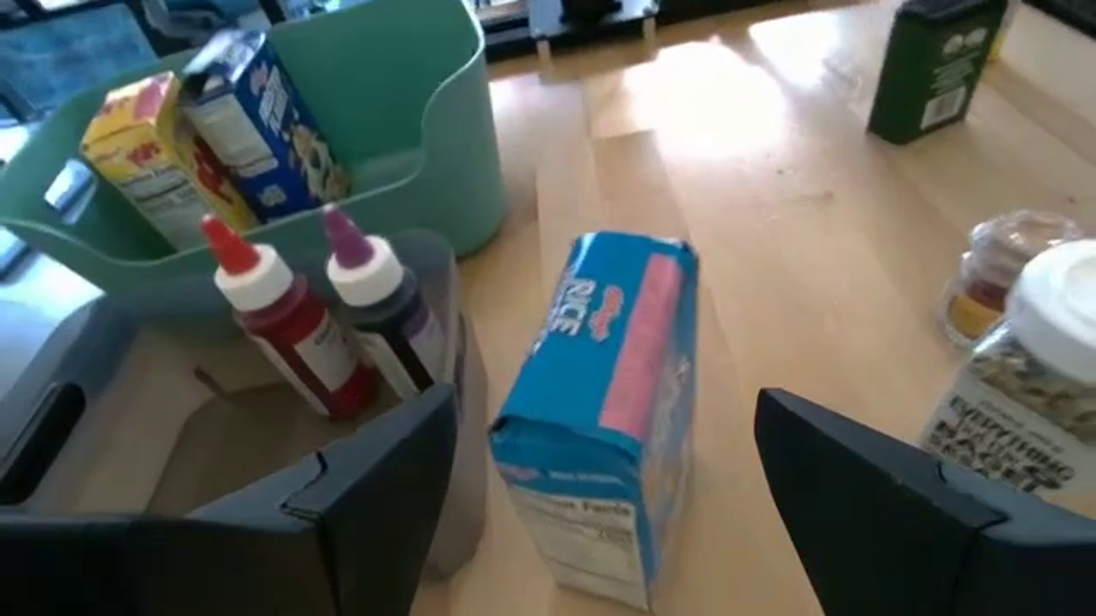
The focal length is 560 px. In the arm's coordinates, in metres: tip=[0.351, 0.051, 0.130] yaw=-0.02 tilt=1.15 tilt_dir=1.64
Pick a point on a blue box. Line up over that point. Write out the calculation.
Blue box: pixel (603, 411)
Spot straight below the gripper: (616, 469)
Gap right in the image ≈ -0.001 m
Gap up in the image ≈ 0.008 m
Image right, in the arm's axes = (cos(yaw), sin(yaw)) = (cos(-0.02), sin(-0.02)) = (1.000, -0.020)
Image up, in the arm's axes = (-sin(yaw), cos(yaw)) = (0.020, 1.000)
Move = gap right × image right + gap up × image up = -0.001 × (1.000, -0.020) + 0.008 × (0.020, 1.000) = (-0.001, 0.008) m
Target = tip + move = (0.351, 0.051) + (-0.001, 0.008) = (0.350, 0.059) m
Length of the move = √((-0.001)² + 0.008²) = 0.008 m
Lined up to begin with (within 0.02 m)? 0.008 < 0.02, so yes
